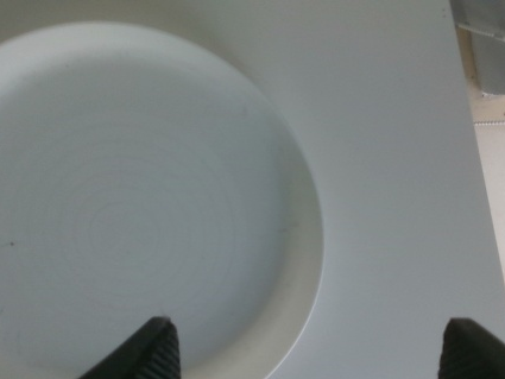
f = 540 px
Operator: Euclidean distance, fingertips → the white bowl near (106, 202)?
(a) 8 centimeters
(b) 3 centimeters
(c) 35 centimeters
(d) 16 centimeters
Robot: d
